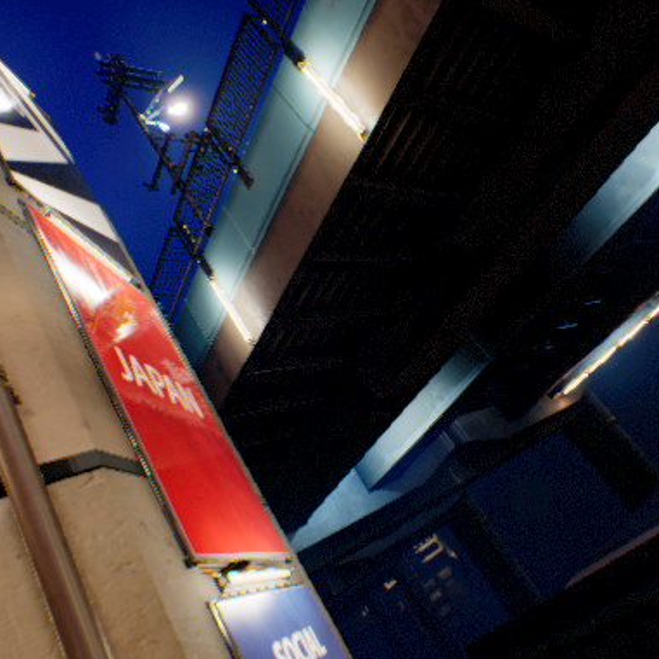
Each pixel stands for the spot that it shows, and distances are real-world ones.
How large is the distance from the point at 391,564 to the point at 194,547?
64.3 metres

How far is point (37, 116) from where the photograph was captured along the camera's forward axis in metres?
9.72

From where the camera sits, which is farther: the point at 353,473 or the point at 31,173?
the point at 353,473

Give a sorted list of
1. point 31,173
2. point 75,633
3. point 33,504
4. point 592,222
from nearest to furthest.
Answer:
point 75,633, point 33,504, point 31,173, point 592,222

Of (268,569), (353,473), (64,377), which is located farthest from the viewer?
(353,473)

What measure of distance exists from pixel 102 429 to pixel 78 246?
3266 mm

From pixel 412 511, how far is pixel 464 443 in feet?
15.6

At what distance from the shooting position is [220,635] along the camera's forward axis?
422cm

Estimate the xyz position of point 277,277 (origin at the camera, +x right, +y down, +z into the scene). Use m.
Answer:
(-0.94, -1.00, 10.87)

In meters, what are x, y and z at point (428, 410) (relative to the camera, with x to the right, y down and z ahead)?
(3.70, 2.99, 19.99)

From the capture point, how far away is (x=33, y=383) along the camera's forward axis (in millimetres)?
4530

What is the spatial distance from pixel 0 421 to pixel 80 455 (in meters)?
0.63

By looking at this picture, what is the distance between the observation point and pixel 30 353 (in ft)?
15.4

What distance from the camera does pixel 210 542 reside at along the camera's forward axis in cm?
496

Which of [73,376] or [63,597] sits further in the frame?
[73,376]

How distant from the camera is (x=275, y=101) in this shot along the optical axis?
1012 centimetres

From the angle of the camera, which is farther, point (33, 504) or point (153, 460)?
point (153, 460)

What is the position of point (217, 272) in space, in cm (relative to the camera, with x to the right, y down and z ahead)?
(-238, -124, 1240)

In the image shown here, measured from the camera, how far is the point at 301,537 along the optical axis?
2035 centimetres

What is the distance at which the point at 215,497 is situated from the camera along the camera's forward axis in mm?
5790

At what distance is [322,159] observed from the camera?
9.47 m

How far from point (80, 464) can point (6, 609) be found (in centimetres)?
102

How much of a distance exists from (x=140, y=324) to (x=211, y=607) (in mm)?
4058
